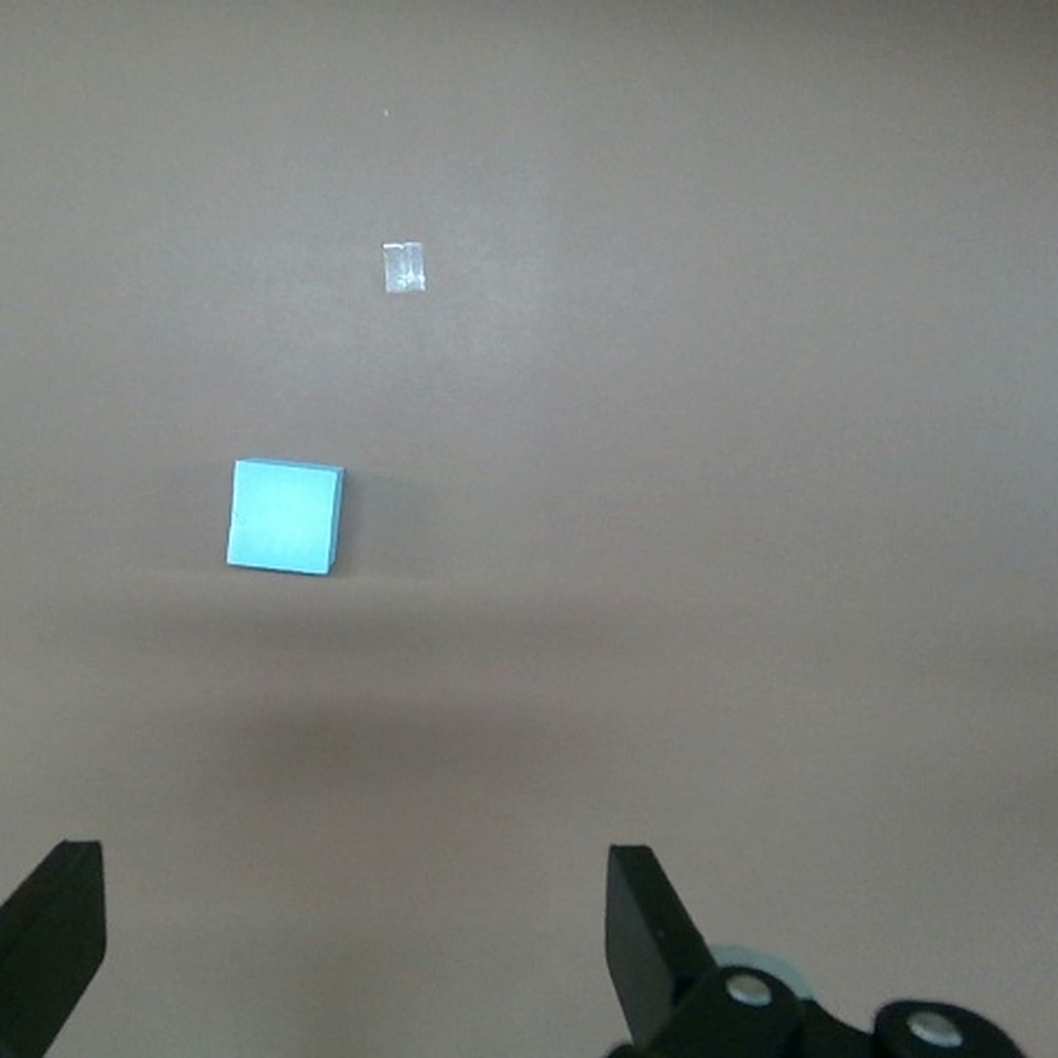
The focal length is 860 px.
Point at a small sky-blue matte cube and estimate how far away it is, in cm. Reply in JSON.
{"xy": [285, 512], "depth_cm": 50.0}
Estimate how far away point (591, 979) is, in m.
0.599
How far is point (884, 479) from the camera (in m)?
0.556
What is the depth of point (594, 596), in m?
0.564
